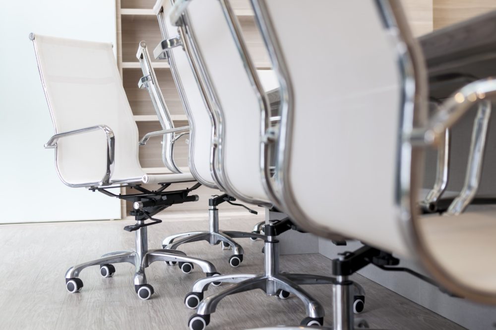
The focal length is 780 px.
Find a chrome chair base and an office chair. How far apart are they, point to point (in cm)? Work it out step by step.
Chrome chair base: pixel (138, 262), depth ≈ 310.9 cm
Office chair: pixel (105, 148), depth ≈ 333.4 cm
Gap in the image plane ≈ 49.1 cm
Depth gap = 333.4 - 310.9 = 22.5 cm
Total distance = √(gap in the image plane² + depth gap²) = √(49.1² + 22.5²) = 54.0 cm
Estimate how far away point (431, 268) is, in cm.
166.0
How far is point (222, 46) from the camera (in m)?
2.328
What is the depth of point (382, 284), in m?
3.072
